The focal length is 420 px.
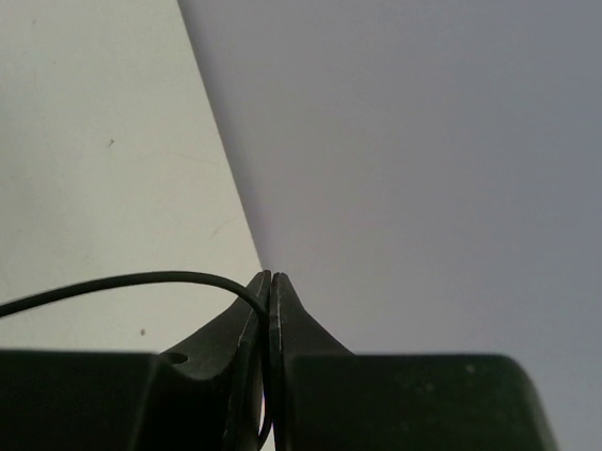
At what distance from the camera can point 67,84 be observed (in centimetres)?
39.8

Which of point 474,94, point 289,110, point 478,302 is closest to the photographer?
point 474,94

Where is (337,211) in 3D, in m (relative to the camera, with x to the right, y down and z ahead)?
(0.047, -0.018, 0.542)

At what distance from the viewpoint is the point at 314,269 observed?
0.593m

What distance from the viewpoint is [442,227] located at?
478 mm

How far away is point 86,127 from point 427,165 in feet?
1.172

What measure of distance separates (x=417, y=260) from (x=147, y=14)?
16.98 inches

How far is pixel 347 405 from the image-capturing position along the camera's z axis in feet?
0.103

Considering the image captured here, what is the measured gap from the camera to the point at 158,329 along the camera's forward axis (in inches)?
17.77

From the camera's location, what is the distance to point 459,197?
45.8 centimetres

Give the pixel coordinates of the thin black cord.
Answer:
(107, 285)

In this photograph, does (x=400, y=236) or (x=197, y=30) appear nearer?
(x=400, y=236)

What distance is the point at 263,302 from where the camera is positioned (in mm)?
111

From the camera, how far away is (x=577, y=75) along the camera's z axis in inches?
14.58

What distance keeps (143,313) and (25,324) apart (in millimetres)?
116

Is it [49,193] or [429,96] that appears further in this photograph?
[429,96]

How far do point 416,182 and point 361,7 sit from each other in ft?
0.641

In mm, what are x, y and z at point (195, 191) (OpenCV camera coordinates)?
(-130, -42, 516)
